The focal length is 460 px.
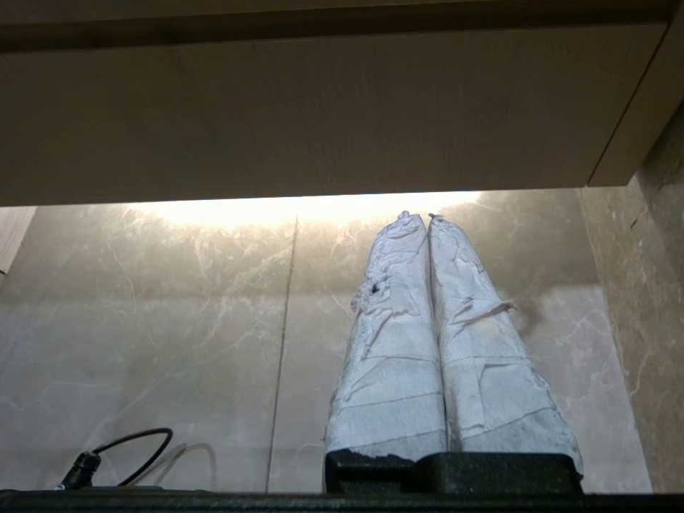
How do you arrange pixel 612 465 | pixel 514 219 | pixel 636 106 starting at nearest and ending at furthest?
pixel 636 106
pixel 612 465
pixel 514 219

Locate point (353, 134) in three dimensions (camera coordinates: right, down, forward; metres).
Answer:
(0.016, -0.149, 0.570)

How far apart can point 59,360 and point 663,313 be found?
0.943 m

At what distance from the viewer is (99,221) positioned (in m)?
0.963

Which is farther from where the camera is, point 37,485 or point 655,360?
point 37,485

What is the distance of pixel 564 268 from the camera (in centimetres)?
77.6

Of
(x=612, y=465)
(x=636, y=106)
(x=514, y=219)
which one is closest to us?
(x=636, y=106)

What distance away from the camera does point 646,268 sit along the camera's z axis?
608 millimetres

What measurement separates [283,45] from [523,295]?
0.545 metres

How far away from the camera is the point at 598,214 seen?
76.1 cm

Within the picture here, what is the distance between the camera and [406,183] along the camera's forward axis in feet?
2.117

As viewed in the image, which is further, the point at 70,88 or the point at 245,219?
the point at 245,219

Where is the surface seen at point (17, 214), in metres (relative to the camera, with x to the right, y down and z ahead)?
(-0.626, -0.081, 0.957)

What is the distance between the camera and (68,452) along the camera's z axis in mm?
751

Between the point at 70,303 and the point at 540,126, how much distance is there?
84.0 centimetres

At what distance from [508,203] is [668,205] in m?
0.309

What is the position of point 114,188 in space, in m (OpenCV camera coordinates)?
(-0.320, -0.096, 0.690)

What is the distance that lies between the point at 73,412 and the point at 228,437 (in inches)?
10.63

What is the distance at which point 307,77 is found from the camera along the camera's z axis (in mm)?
503

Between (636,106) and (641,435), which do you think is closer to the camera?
(636,106)

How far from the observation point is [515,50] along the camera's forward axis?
454 mm

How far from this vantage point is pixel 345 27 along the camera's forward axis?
450mm

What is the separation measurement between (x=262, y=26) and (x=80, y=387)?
25.85 inches
